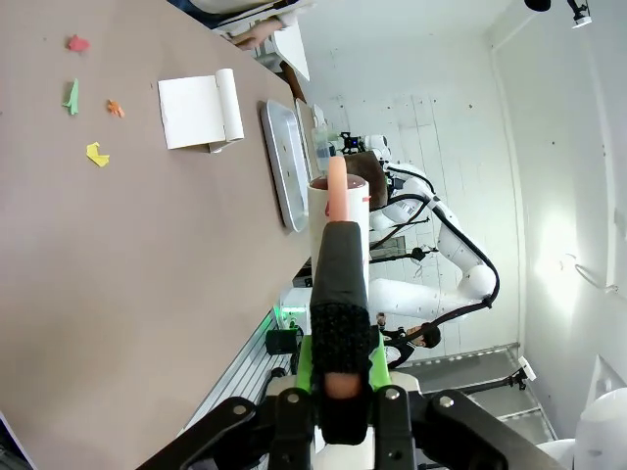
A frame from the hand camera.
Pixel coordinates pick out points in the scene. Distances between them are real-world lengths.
| point column 270, row 300 to point column 500, row 190 dist | 364.0 centimetres |
| point column 466, row 248 z distance from camera | 112.0 centimetres |
| point column 500, row 190 depth estimate | 358.6 centimetres |
| straight-line distance point column 229, row 412 to point column 466, row 248 | 115.9 centimetres |
| distance from point column 207, row 40 to point column 303, row 117 | 167.7 centimetres |
